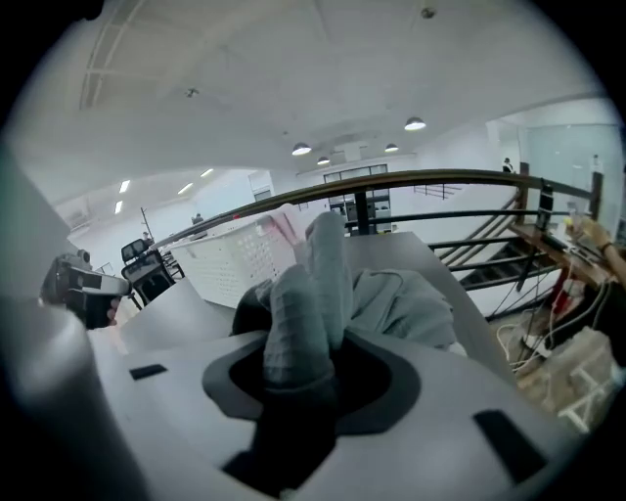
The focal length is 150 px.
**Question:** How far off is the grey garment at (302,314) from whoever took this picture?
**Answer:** 0.074 meters or so.

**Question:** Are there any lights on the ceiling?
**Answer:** Yes, there are several lights on the ceiling.

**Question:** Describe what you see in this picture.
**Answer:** Through a fisheye view, my gripper's two fingers are in front of a crumpled grey cloth and a white perforated basket on a grey table, with a railing and a bright white room beyond.

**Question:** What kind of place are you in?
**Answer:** An indoor, office-like workspace

